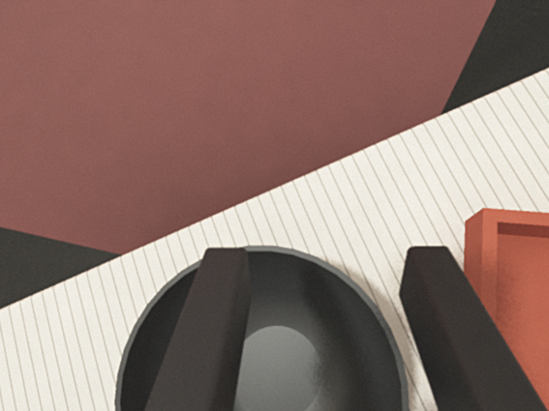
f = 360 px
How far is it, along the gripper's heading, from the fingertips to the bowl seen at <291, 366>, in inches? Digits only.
1.7

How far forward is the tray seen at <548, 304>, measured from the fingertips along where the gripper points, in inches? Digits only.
2.2

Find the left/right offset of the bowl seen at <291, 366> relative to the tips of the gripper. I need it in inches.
left: 0.5

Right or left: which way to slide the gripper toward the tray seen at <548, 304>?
right

